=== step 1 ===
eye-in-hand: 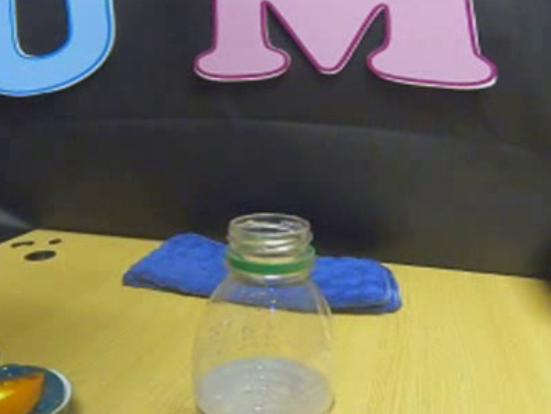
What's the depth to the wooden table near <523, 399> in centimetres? Around 29.3 centimetres
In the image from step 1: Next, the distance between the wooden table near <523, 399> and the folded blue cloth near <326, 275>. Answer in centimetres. Around 29.2 centimetres
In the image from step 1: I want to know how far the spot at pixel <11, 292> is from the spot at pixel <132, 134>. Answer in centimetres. Around 31.1 centimetres
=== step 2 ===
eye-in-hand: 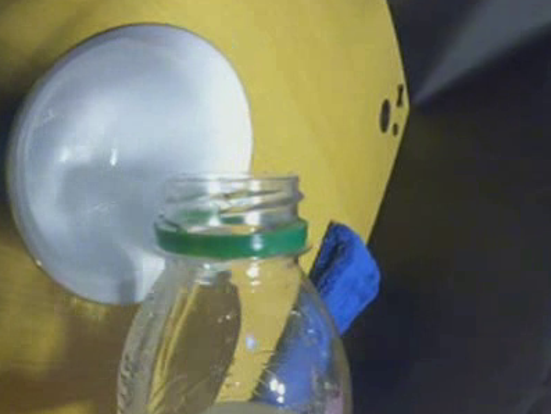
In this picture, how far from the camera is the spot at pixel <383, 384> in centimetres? Around 43.0 centimetres
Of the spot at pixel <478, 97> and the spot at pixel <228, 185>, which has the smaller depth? The spot at pixel <228, 185>
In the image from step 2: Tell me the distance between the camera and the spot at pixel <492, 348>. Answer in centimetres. Around 39.1 centimetres
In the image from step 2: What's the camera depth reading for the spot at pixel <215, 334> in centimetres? Around 9.0 centimetres
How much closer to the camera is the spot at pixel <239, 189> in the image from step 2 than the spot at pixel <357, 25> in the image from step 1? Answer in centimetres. 36.7 centimetres
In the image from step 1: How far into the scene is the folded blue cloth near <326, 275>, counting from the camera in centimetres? Around 51.2 centimetres
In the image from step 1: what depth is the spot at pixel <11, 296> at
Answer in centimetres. Around 47.0 centimetres
